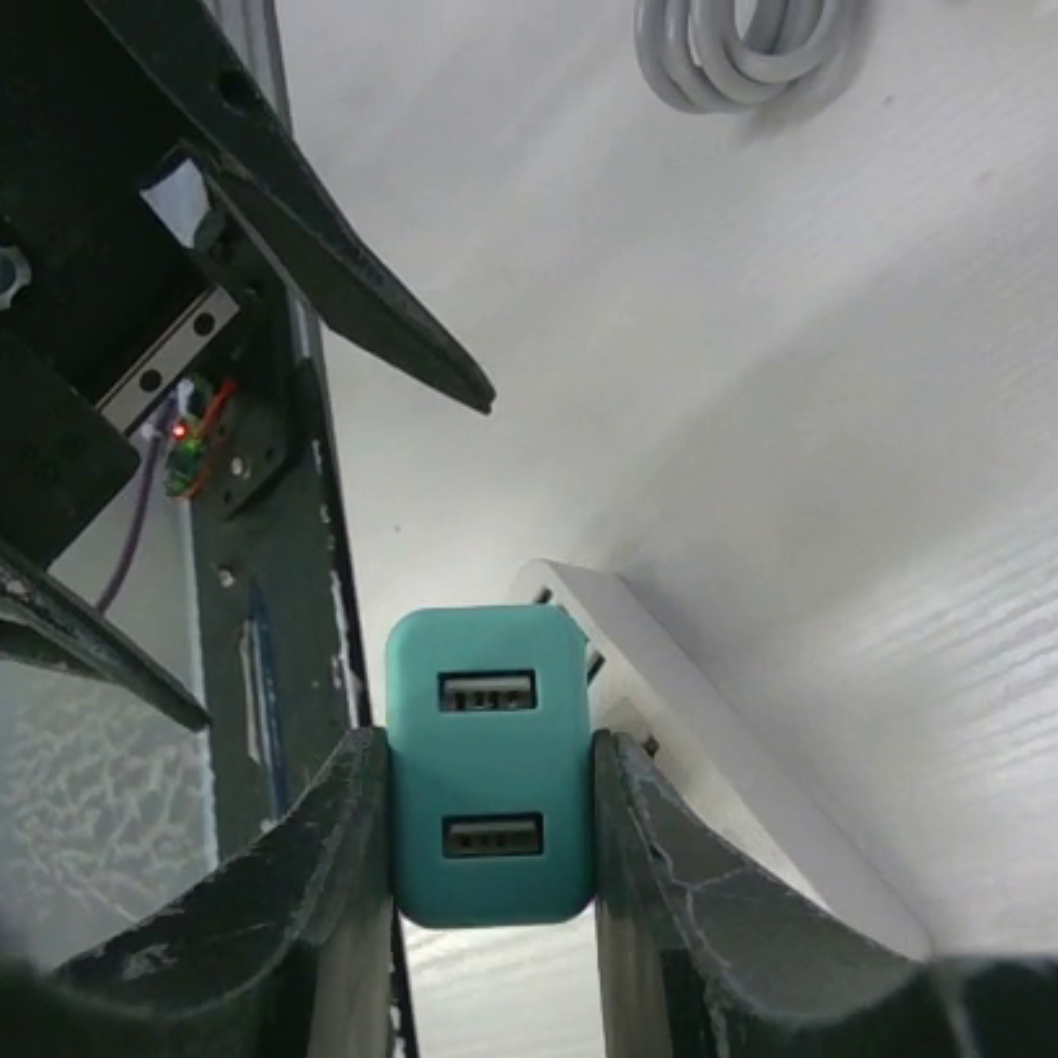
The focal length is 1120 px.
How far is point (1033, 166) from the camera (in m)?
0.270
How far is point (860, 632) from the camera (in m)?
0.287
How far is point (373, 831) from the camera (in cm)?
11.1
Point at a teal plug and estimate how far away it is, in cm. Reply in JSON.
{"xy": [487, 710], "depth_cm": 13.9}
